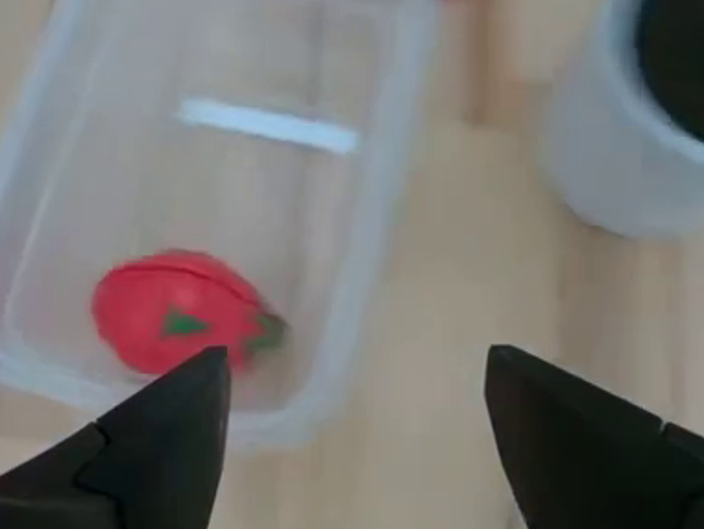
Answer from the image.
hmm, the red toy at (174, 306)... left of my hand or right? Hmm, left.
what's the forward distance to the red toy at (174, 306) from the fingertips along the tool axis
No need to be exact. 0.10 m forward.
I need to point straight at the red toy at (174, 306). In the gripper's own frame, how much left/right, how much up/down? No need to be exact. It's 0.06 m left and 0.03 m down.
